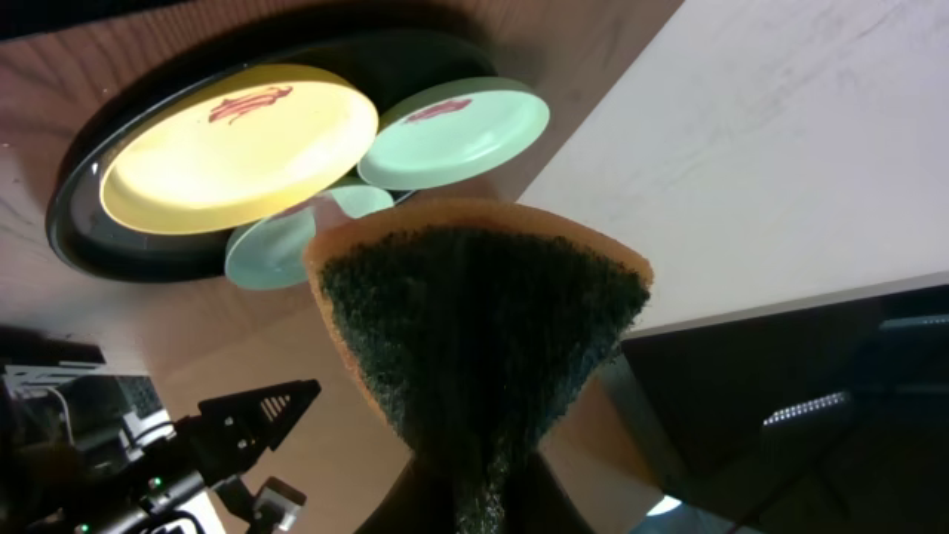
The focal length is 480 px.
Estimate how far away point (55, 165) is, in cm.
26.9
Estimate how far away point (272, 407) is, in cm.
43.6
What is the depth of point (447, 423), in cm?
6.3
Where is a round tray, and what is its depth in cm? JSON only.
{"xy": [396, 61], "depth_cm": 33.2}
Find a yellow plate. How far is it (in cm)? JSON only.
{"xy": [242, 150], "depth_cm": 33.9}
